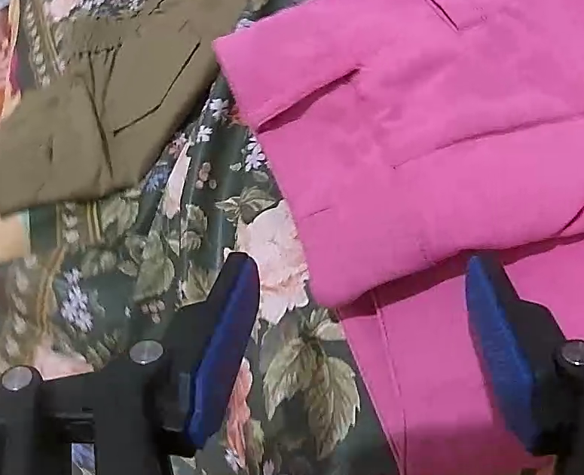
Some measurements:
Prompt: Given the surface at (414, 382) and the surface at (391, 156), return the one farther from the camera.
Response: the surface at (391, 156)

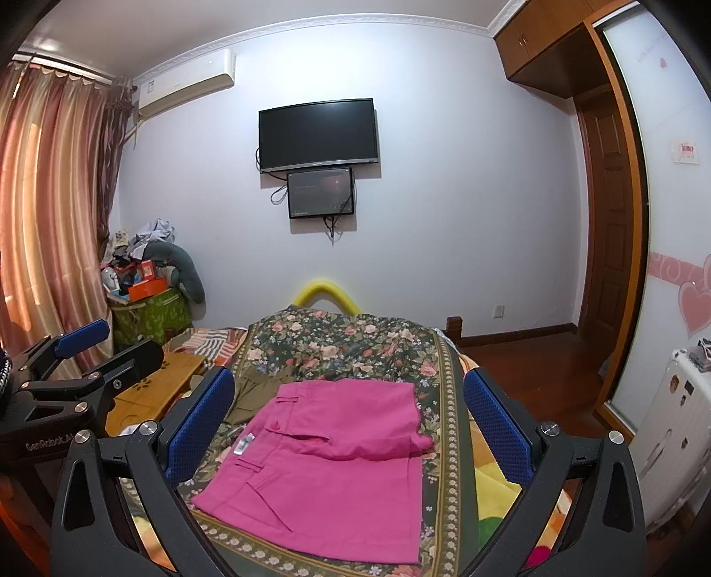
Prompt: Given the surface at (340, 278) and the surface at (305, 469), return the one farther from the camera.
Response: the surface at (340, 278)

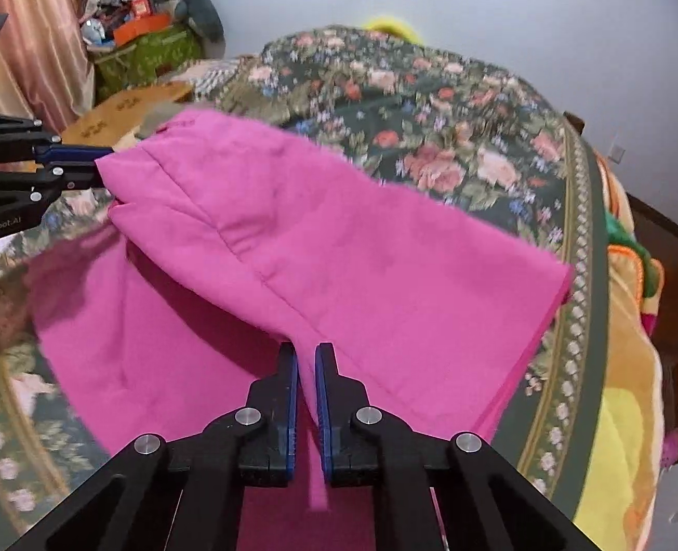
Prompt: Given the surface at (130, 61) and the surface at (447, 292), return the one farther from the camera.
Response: the surface at (130, 61)

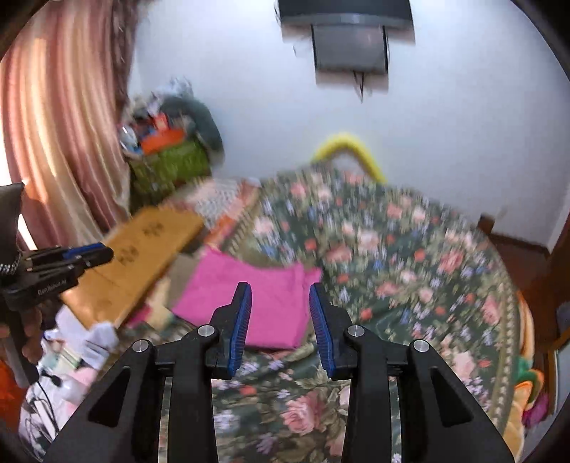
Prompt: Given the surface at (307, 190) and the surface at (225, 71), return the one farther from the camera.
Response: the surface at (225, 71)

